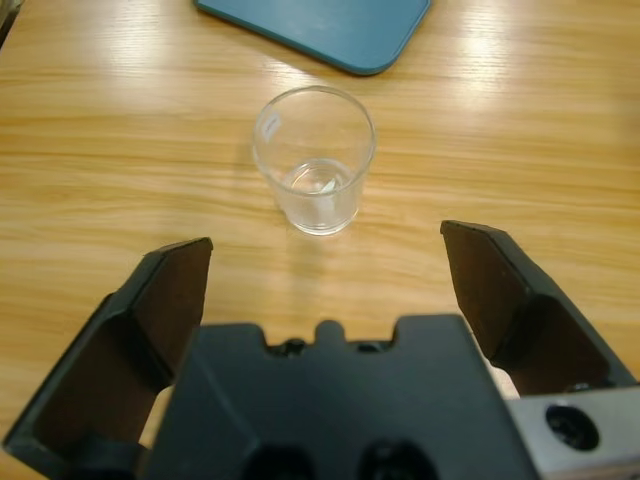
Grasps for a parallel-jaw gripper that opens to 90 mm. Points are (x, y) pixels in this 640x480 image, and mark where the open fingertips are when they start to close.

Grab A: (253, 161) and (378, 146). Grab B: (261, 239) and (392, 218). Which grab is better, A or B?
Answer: A

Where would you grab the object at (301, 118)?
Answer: [[251, 172], [381, 151]]

